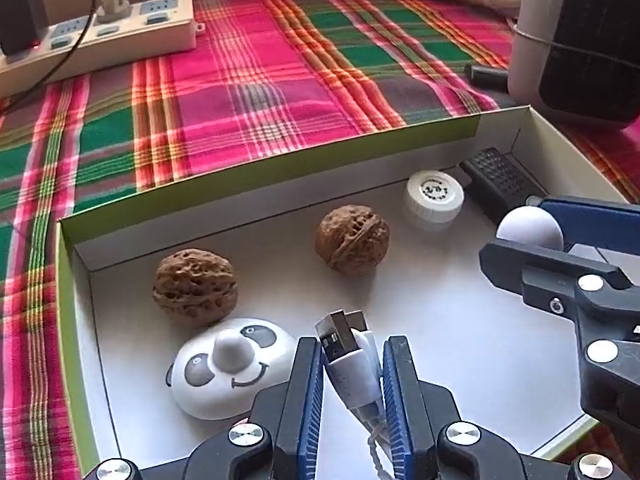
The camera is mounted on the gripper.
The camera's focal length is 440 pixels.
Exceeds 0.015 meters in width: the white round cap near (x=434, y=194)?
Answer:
yep
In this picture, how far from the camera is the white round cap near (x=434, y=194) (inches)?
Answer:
Roughly 7.5 inches.
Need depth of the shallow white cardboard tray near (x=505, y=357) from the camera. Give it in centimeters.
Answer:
Maybe 16.5 centimeters.
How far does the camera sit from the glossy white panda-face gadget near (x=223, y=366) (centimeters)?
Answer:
Maybe 12.7 centimeters.
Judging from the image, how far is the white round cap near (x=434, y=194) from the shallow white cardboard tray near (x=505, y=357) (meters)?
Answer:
Somewhere around 0.077 meters.
